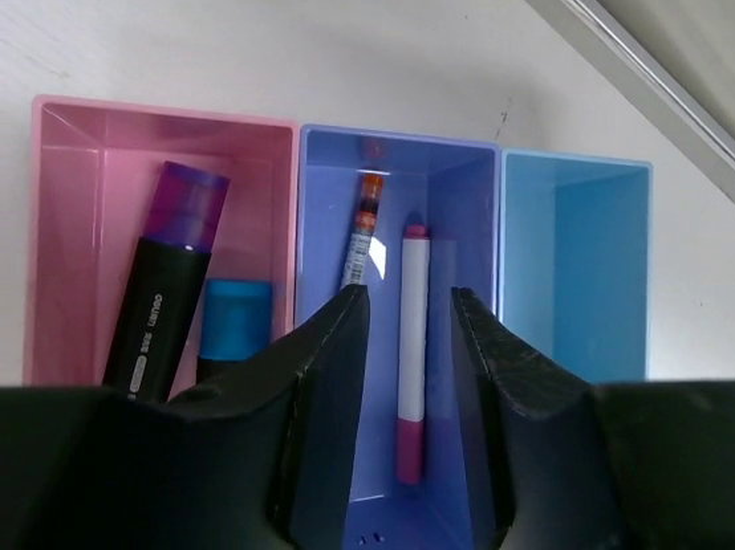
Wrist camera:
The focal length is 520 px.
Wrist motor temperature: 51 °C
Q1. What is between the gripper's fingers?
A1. It is a white pen or marker with dark pink ends.

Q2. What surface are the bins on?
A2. They are on a plain white or light grey surface.

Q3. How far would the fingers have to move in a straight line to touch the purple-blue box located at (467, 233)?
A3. Roughly 2.8 inches

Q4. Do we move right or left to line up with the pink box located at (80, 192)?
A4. Left

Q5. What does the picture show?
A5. A black two-fingered gripper is over a row of pink, purple-blue and light blue bins, with markers and pens in two of them.

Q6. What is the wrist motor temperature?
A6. The wrist motor temperature is 51 °C.

